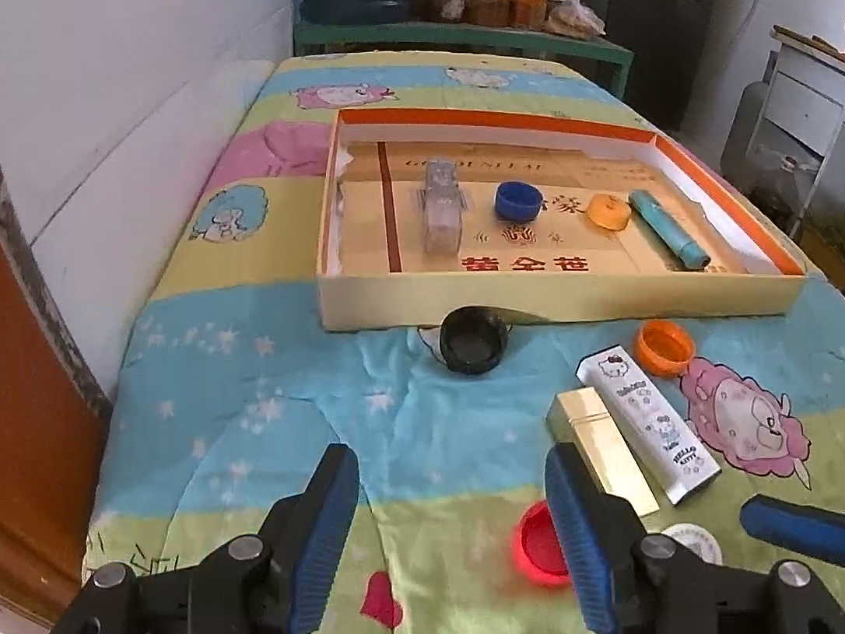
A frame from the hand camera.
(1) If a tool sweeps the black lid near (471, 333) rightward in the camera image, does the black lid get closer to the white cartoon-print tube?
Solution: yes
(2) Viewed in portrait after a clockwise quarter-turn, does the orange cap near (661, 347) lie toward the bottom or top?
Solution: bottom
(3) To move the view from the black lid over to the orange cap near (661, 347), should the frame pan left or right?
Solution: right
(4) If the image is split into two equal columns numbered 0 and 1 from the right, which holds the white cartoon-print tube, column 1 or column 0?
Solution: column 0
